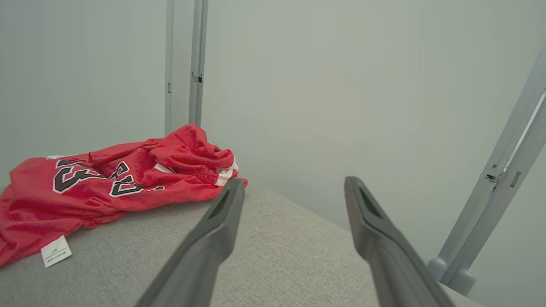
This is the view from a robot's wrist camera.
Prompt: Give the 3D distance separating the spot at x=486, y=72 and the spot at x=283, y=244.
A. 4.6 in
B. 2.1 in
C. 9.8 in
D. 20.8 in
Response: D. 20.8 in

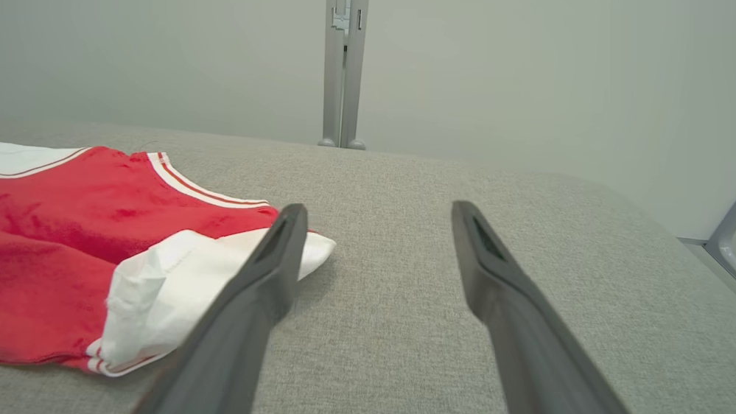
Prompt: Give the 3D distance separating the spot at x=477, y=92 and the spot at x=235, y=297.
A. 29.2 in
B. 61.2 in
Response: A. 29.2 in

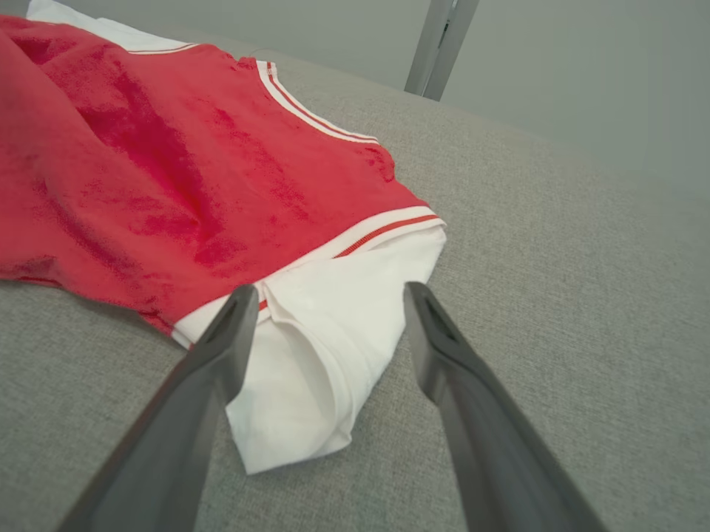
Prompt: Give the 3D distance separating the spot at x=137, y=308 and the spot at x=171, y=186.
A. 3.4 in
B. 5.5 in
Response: A. 3.4 in

